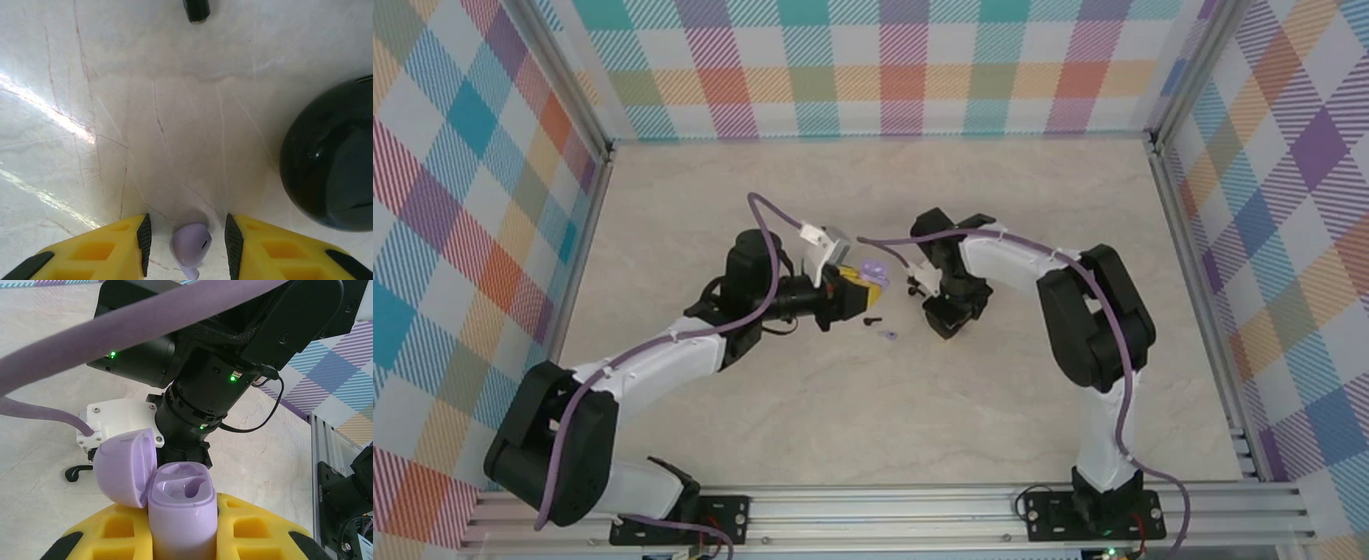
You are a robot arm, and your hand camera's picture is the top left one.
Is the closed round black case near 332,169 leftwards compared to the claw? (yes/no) No.
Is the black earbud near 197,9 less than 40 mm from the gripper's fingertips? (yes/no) No.
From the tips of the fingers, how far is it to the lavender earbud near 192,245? 0.7 cm.
